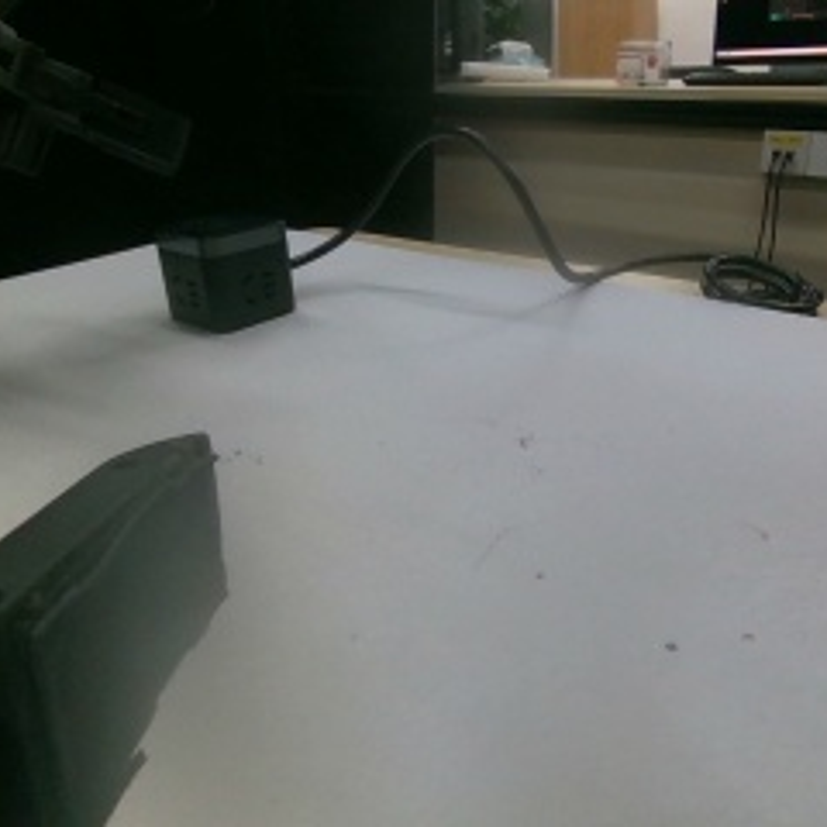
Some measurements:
> Tell me the width of the cube in the real world.
The cube has a width of 7.2 cm.
> If I'm looking through this camera, how far away is the cube?
The distance from the camera to the cube comes out to 42.5 cm.
